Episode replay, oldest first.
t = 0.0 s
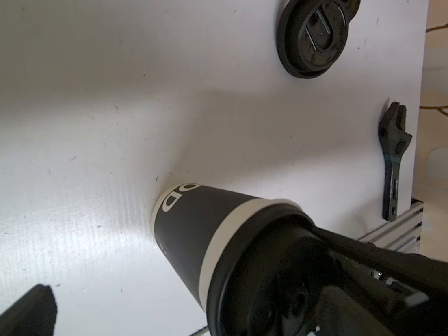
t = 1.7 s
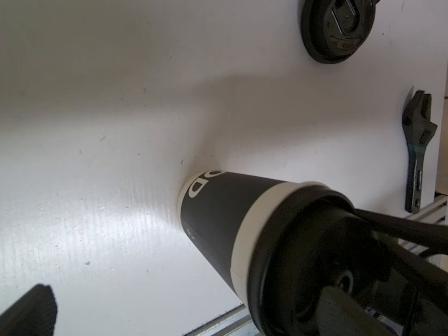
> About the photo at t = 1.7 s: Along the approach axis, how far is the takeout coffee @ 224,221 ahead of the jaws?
About 7.8cm, forward only.
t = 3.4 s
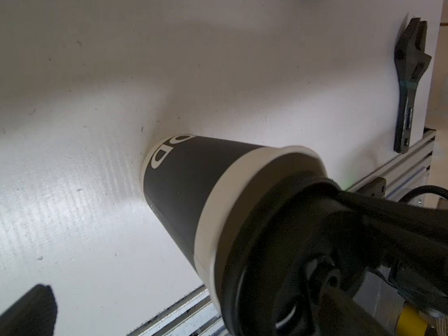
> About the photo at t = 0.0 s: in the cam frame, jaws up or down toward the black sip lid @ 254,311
Down.
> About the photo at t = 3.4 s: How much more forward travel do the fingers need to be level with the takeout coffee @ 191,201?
5.8cm from the fingertips.
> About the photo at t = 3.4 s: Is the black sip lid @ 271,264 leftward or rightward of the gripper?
My answer: right.
